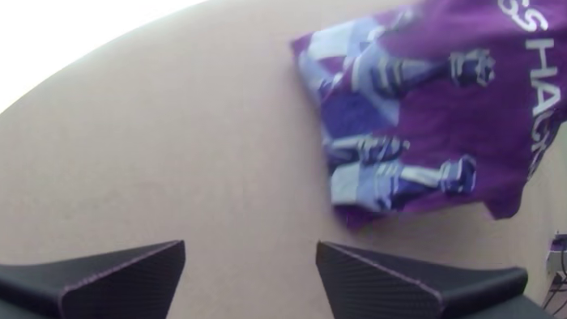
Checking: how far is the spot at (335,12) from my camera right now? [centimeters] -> The z-distance from the camera to the spot at (335,12) is 30.2 cm.
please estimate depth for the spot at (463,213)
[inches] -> In camera coordinates, the spot at (463,213) has a depth of 11.6 in.
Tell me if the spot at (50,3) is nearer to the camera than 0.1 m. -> no
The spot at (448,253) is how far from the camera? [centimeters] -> The spot at (448,253) sits 27.6 cm from the camera.
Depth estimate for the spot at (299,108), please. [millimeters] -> The camera sees the spot at (299,108) at a depth of 257 mm.
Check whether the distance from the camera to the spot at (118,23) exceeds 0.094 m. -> yes
